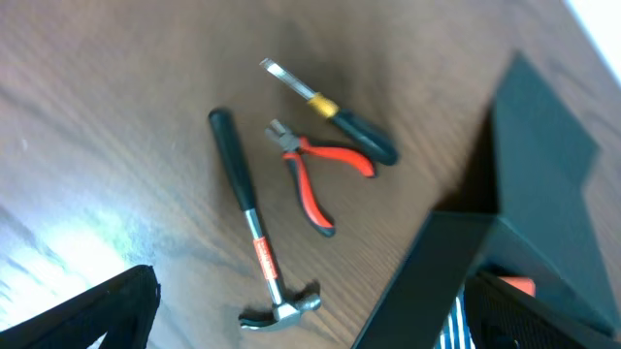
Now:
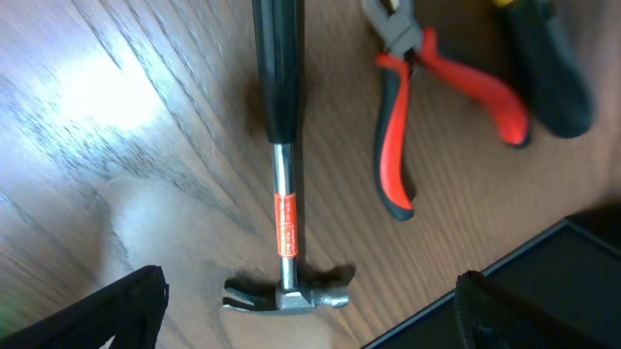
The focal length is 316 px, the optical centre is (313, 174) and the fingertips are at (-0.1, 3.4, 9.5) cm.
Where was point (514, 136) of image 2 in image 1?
[369, 172]
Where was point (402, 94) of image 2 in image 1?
[301, 167]
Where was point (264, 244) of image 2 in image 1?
[256, 281]
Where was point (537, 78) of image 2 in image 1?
[361, 142]
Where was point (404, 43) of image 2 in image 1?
[292, 145]
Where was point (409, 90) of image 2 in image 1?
[304, 165]
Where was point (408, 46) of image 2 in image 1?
[295, 146]
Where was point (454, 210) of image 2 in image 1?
[362, 225]
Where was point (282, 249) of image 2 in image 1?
[267, 274]
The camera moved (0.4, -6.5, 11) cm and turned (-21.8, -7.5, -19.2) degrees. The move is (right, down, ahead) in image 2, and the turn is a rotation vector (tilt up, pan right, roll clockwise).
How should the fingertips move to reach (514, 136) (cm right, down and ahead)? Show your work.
In image 1: (369, 172)
Lens distortion: small
With the camera's turn undone = (369, 172) rotated by (21.8, 7.5, 19.2) degrees = (437, 74)
Shift in x = 437 − 514 = -77 px
Pixels from centre = 437 − 313 = 124 px
Depth = (focal length × move right − pixels from centre × move ahead) ÷ shift = (316 × 0.4 − 124 × 11) ÷ (-77) = (126.4 − 1364) ÷ (-77) = -1237.6 ÷ (-77) = 16.1 cm
Right of the camera = (x − centre x) × depth ÷ focal length = (514 − 313) × 16.1 ÷ 316 = 10.2 cm
Down from the camera = (y − centre y) × depth ÷ focal length = (136 − 174) × 16.1 ÷ 316 = -1.9 cm
Offset = (right, down, depth) − fingertips = (10.2, -1.9, 16.1) − (-0.1, 3.4, 9.5) = (10.3, -5.3, 6.6) cm
Between the fingers? no
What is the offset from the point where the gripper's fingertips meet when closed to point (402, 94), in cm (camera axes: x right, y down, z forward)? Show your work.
In image 1: (301, 167)
Lens distortion: small
With the camera's turn undone = (301, 167) rotated by (21.8, 7.5, 19.2) degrees = (368, 45)
Shift in y = 45 − 94 = -49 px
Pixels from centre = 45 − 174 = -129 px
Depth = (focal length × move down − pixels from centre × move ahead) ÷ shift = (316 × (-6.5) − (-129) × 11) ÷ (-49) = (-2054 − (-1419)) ÷ (-49) = -635 ÷ (-49) = 13.0 cm
Right of the camera = (x − centre x) × depth ÷ focal length = (402 − 313) × 13.0 ÷ 316 = 3.7 cm
Down from the camera = (y − centre y) × depth ÷ focal length = (94 − 174) × 13.0 ÷ 316 = -3.3 cm
Offset = (right, down, depth) − fingertips = (3.7, -3.3, 13.0) − (-0.1, 3.4, 9.5) = (3.8, -6.7, 3.5) cm
Between the fingers? no
